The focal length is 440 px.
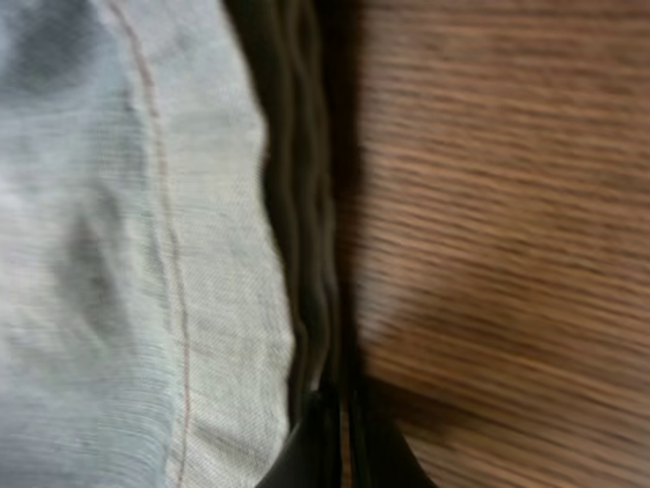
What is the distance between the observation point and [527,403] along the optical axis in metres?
0.080

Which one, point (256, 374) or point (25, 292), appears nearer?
point (256, 374)

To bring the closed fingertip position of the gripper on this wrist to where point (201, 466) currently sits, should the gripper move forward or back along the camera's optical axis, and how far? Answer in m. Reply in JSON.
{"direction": "forward", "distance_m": 0.034}

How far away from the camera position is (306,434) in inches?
2.70

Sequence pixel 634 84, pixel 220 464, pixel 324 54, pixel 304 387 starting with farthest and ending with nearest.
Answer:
1. pixel 220 464
2. pixel 304 387
3. pixel 324 54
4. pixel 634 84

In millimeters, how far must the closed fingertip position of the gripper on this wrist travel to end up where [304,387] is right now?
13

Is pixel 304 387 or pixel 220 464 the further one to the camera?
pixel 220 464

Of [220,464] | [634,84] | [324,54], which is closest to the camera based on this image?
[634,84]

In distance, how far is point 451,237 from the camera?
0.079 metres

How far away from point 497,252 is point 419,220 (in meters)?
0.015

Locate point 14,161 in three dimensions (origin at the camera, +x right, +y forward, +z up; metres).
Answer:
(-0.090, 0.133, 0.024)

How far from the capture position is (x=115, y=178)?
0.380 ft

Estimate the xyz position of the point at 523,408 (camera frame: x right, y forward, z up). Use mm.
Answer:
(38, 81, -31)

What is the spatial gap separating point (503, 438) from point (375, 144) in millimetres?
63

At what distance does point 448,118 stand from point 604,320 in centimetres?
4.3

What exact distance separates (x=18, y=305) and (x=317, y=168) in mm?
119

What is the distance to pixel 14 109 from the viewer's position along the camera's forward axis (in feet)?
0.417

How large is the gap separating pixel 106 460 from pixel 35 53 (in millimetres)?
124

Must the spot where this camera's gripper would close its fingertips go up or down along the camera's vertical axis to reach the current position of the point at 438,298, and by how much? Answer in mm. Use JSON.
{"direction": "up", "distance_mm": 24}

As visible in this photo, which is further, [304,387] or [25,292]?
[25,292]

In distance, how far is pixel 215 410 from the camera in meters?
0.118

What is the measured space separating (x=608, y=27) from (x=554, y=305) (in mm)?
44

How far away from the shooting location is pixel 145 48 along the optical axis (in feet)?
0.332

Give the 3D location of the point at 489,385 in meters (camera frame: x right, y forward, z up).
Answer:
(0.032, 0.083, -0.027)

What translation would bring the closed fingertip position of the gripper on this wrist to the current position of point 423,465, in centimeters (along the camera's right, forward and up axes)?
(1.6, 0.0, -1.4)

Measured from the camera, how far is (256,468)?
0.115 metres

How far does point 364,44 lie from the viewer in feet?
0.250
